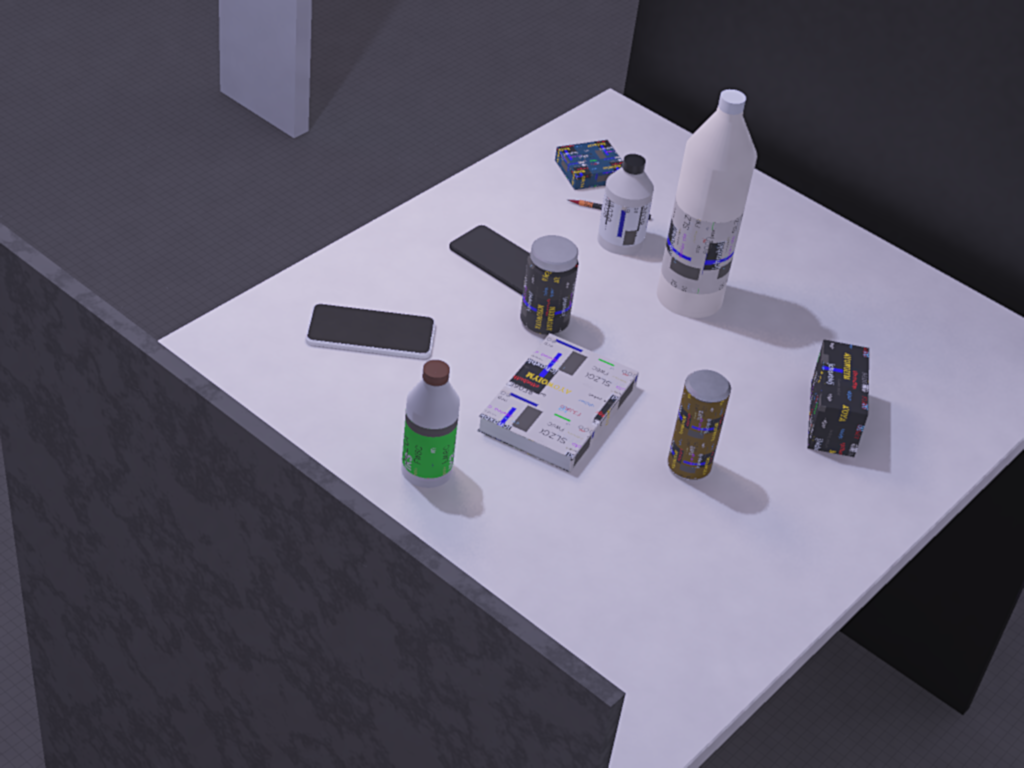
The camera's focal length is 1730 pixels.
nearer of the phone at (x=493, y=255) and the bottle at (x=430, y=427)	The bottle.
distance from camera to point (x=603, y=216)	7.6 ft.
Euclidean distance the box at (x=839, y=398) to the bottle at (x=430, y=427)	1.6 ft.
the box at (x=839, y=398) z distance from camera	6.7 ft.
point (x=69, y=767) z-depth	7.8 ft.
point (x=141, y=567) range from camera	6.3 ft.
